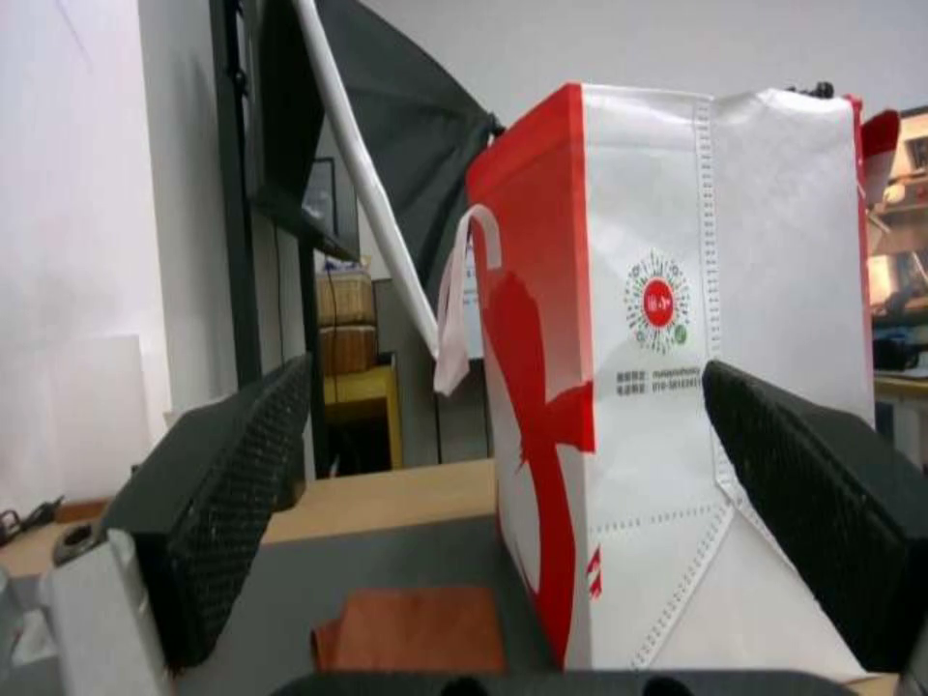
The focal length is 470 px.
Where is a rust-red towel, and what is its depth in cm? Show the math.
Position in the image: (415, 628)
Endpoints: (315, 629), (500, 629)
Size in the image = 500 - 315 = 185 px
True size ≈ 15.1 cm
Distance = focal length · true size / size in the image = 470 · 15.1 / 185 = 38.4 cm
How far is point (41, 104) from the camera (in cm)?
85.3
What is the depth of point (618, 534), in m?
0.27
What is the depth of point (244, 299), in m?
0.96
